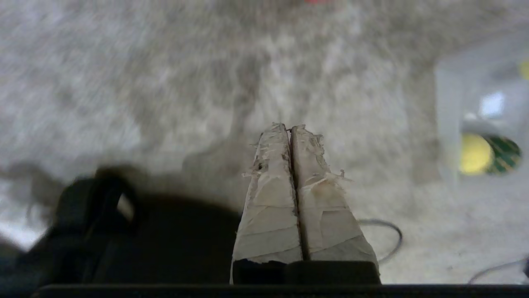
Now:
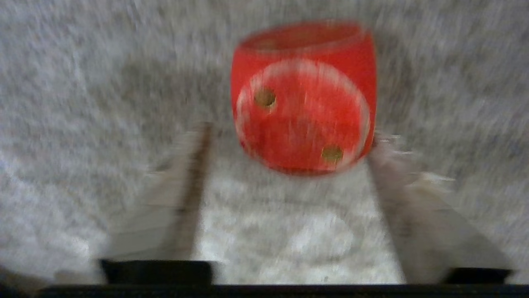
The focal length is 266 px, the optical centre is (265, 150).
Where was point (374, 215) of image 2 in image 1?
[359, 29]
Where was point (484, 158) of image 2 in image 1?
out of view
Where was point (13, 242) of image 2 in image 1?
[158, 140]
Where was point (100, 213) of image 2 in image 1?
[216, 89]
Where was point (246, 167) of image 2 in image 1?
[294, 23]
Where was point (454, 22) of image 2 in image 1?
out of view
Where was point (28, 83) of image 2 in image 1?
[180, 12]
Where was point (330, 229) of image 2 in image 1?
[340, 47]
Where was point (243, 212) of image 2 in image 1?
[295, 54]
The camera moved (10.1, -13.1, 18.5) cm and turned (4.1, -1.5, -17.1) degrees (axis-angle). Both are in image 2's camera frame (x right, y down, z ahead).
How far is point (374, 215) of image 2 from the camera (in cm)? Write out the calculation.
Same point in image 1: (359, 29)
Lens distortion: small
Without the rotation = (359, 29) rotated by (-4.1, 1.5, 17.1) degrees = (393, 83)
Disparity in y = 83 - 215 = -132 px
Pixels from centre = 83 - 150 = -67 px
Depth = (focal length * move down - pixels from centre * move ahead) / disparity = (266 * (-13.1) - (-67) * 18.5) / (-132) = (-3484.6 - (-1239.5)) / (-132) = -2245.1 / (-132) = 17.0 cm
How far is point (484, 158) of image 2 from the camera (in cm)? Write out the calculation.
Same point in image 1: out of view, so can't triangulate
Depth ≈ 13.6 cm
